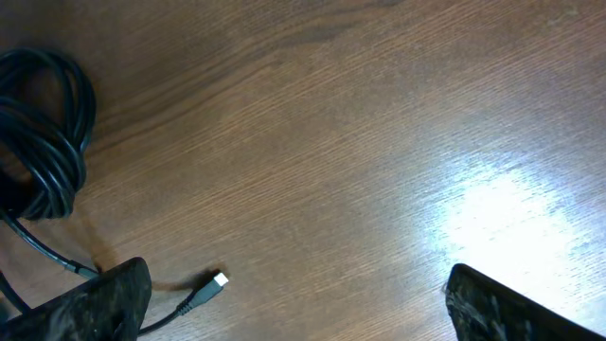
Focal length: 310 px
> Depth of the point at x=382, y=308 from the viewer?
about 26.4 cm
> How far does the camera sit from the point at x=71, y=183?
about 22.3 cm
> I want to know how far the point at x=434, y=121 is from the camera.
about 23.7 cm
